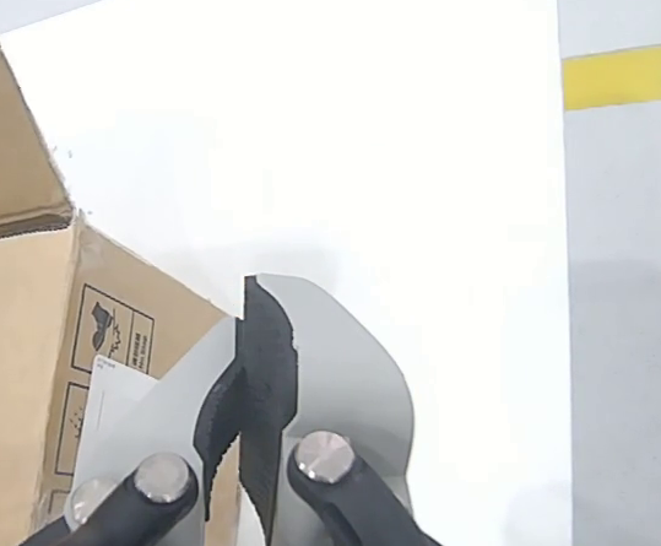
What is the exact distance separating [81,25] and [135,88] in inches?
4.59

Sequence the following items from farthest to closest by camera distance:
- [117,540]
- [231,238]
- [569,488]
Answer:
[231,238], [569,488], [117,540]

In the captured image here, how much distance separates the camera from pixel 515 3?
1.235 feet

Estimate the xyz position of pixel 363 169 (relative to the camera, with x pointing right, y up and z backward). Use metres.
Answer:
(0.017, 0.062, -0.373)

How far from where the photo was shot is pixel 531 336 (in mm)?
304

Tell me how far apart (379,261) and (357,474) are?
267mm

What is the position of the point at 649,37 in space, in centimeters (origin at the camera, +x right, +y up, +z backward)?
(50.2, 37.3, -101.0)

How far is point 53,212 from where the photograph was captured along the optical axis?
0.209 meters

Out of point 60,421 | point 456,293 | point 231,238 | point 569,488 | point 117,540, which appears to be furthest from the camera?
point 231,238

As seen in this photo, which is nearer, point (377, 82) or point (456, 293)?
point (456, 293)

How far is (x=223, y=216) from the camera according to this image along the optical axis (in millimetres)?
396

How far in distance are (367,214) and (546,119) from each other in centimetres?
11.0

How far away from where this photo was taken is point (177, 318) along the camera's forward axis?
256 millimetres

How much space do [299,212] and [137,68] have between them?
21.6cm

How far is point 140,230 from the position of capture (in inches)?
16.43

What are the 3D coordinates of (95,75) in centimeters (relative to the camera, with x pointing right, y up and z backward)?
(-20.5, 16.9, -49.5)

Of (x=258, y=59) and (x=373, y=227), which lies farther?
(x=258, y=59)

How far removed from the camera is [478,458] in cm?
29.1

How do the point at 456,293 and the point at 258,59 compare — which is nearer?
the point at 456,293

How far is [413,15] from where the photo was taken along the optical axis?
39.9 centimetres

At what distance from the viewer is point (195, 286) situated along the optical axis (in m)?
0.385

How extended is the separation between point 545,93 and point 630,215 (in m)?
0.653

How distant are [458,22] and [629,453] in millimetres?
659
